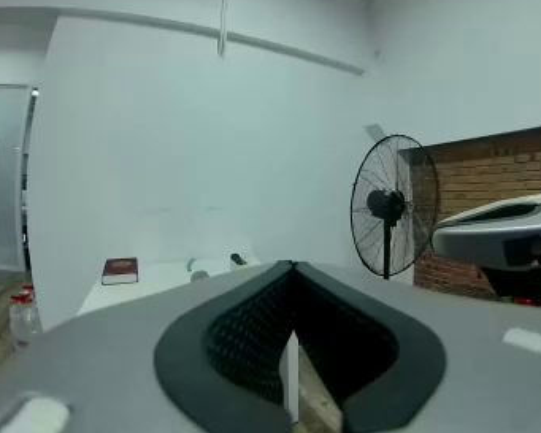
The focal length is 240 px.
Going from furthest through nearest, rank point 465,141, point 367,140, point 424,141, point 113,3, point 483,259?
point 367,140, point 424,141, point 465,141, point 113,3, point 483,259

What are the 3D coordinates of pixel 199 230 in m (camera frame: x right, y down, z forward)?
(-0.381, 0.084, 1.291)

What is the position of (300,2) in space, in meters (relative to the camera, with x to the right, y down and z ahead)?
(0.202, -1.536, 1.277)

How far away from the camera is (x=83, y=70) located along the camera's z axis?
2.971ft

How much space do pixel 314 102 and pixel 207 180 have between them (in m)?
0.905

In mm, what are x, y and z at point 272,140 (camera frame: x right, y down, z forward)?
(7, -459, 1399)

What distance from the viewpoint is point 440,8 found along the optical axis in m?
1.050

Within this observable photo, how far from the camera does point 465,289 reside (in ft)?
4.776

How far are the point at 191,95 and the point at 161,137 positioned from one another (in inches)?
11.13

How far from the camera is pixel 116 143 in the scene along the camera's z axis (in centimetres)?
105.2

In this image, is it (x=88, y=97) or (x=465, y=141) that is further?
(x=465, y=141)

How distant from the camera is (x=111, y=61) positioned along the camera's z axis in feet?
3.136

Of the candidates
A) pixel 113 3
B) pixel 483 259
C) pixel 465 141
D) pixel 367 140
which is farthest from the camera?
pixel 367 140

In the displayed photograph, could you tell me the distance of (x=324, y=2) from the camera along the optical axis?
1.356 m

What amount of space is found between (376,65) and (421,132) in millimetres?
731

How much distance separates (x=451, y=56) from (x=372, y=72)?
670 mm

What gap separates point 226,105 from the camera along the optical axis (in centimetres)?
125.2

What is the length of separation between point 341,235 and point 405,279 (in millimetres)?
799

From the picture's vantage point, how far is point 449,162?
1402 millimetres

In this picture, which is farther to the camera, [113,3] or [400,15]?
[400,15]

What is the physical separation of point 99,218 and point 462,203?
2151 mm

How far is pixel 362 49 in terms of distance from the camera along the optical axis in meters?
1.563

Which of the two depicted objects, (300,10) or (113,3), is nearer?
(113,3)
